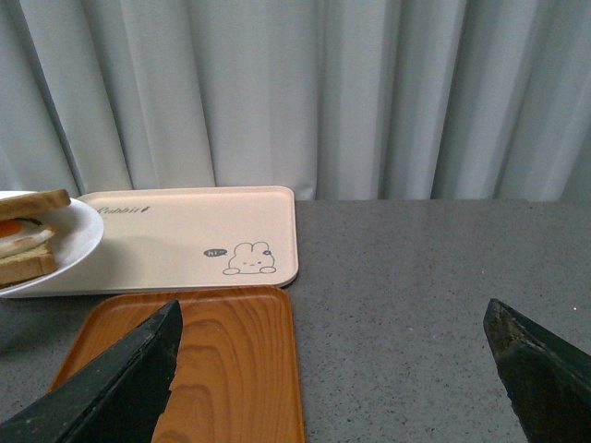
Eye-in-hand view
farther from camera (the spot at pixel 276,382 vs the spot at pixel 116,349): The spot at pixel 276,382
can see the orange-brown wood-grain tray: Yes
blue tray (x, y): Not in frame
